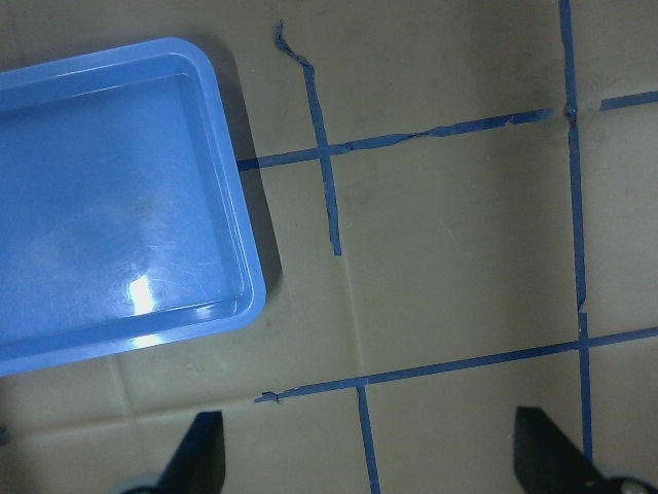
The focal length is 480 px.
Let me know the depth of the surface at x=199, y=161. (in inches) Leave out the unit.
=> 17.8
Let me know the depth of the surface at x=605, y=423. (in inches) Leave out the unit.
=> 20.8
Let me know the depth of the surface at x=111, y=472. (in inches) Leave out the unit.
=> 20.6
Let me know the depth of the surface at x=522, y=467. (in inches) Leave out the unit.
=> 5.5
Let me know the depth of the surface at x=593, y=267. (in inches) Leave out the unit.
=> 19.2
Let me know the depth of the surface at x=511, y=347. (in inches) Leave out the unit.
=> 19.8
